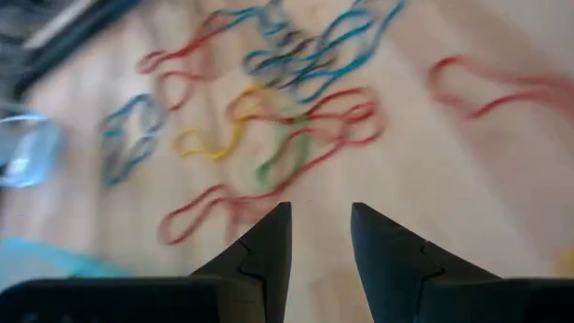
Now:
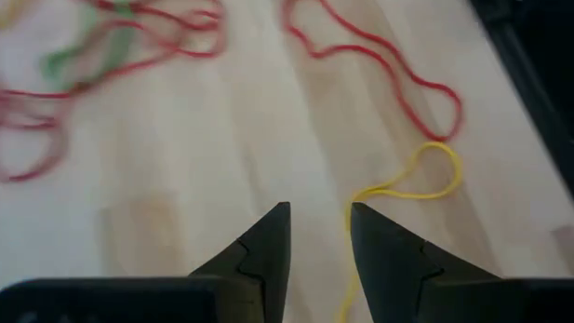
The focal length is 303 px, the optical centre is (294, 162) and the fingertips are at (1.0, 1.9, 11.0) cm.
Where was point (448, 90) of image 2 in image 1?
out of view
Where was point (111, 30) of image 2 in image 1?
[293, 138]
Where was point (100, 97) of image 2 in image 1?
[296, 190]
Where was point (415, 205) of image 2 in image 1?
out of view
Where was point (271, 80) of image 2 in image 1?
[433, 148]
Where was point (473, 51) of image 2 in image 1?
out of view
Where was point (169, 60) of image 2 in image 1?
[340, 150]
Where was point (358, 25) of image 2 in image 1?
[513, 73]
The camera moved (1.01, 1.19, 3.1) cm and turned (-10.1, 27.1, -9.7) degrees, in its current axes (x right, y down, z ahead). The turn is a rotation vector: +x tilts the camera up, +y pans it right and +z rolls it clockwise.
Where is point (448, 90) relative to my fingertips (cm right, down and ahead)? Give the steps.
Same point in image 1: out of view, so can't triangulate
Estimated depth ≈ 19.8 cm
Right of the camera ≈ 10.2 cm
Down from the camera ≈ -4.8 cm
Offset = (right, down, depth) − fingertips = (10.2, -4.8, 19.8) − (1.0, 1.9, 11.0) = (9.2, -6.7, 8.8) cm
Between the fingers? no
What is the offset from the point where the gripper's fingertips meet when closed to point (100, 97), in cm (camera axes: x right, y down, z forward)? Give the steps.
Same point in image 1: (296, 190)
Lens distortion: small
With the camera's turn undone = (296, 190) rotated by (10.1, -27.1, 9.7) degrees = (141, 122)
Disparity in x = 141 − 100 = 41 px
Pixels from centre = 141 − 294 = -153 px
Depth = (focal length × move right − pixels from centre × move ahead) / disparity = (303 × 1.01 − (-153) × 3.1) / 41 = (306.03 − (-474.3)) / 41 = 780.33 / 41 = 19.0 cm
Right of the camera ≈ -12.3 cm
Down from the camera ≈ -4.2 cm
Offset = (right, down, depth) − fingertips = (-12.3, -4.2, 19.0) − (1.0, 1.9, 11.0) = (-13.3, -6.1, 8.0) cm
Between the fingers? no
